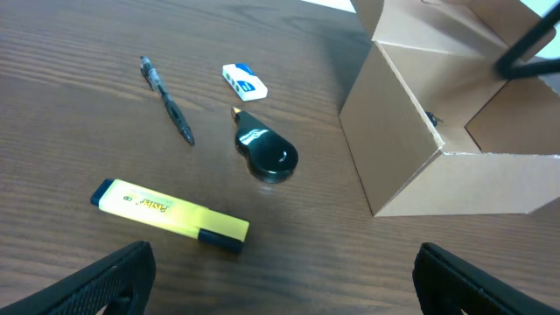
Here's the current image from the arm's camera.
Q: i wonder if the highlighter at <121, 198> is wider than 0.051 m
[A] Yes
[B] No
A: B
Q: Using depth, how far is the highlighter at <121, 198> from the pen at <149, 71>?
[A] 0.057 m
[B] 0.114 m
[C] 0.081 m
[D] 0.161 m
A: D
Q: What distance is the pen at <149, 71> from the camera at?
[A] 0.307 m
[B] 0.144 m
A: A
Q: Compute the real length of the highlighter at <121, 198>.
[A] 0.254 m
[B] 0.170 m
[C] 0.114 m
[D] 0.076 m
A: C
